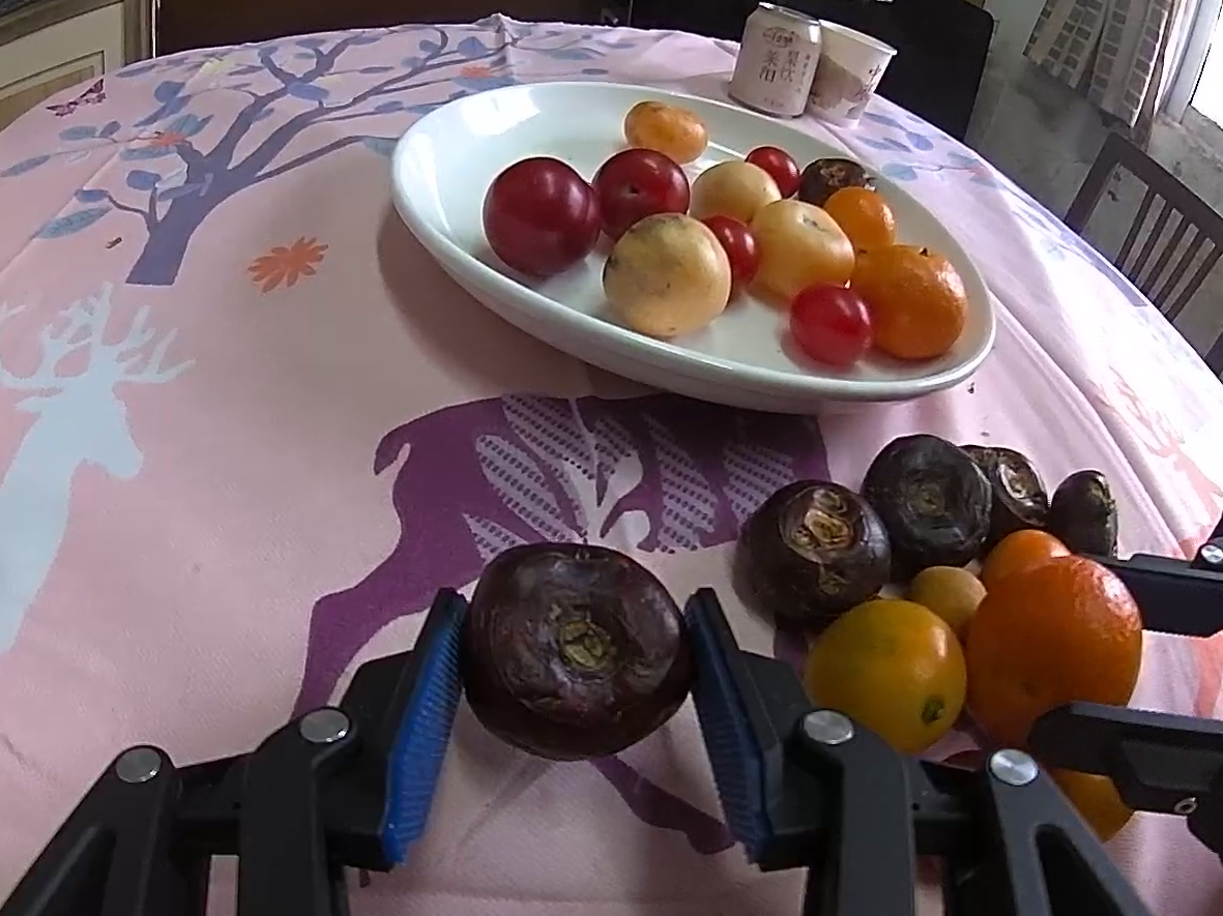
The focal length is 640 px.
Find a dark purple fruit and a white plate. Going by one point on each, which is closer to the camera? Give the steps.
Dark purple fruit: at (574, 667), depth ~ 10.2 cm
White plate: at (470, 139), depth ~ 26.3 cm
Comparison: 10.2 < 26.3
Answer: dark purple fruit
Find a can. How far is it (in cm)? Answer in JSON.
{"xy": [781, 41], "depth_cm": 40.1}
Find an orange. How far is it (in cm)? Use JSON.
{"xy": [891, 662], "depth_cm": 11.2}
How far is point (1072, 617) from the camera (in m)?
0.095
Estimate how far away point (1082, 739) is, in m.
0.083
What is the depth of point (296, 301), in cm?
20.8
